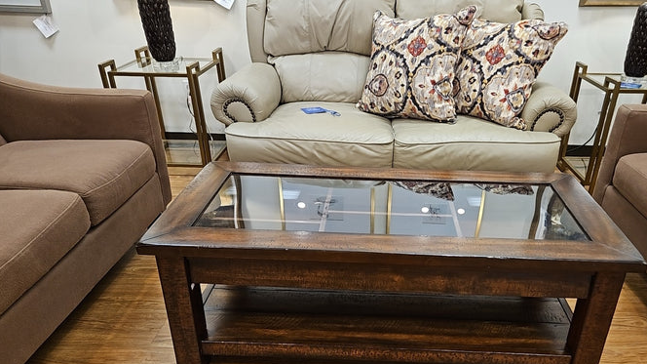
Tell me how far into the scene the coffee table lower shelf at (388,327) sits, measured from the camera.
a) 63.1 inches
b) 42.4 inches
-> a)
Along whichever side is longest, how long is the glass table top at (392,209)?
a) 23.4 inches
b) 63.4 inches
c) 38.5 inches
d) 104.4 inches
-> c)
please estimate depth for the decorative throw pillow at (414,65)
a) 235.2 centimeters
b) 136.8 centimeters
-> a)
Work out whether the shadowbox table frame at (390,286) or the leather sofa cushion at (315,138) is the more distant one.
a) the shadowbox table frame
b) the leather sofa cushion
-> b)
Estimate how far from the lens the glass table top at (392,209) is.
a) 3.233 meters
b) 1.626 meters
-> b)
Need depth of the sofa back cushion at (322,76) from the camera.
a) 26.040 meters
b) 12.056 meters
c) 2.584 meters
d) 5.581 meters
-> c)
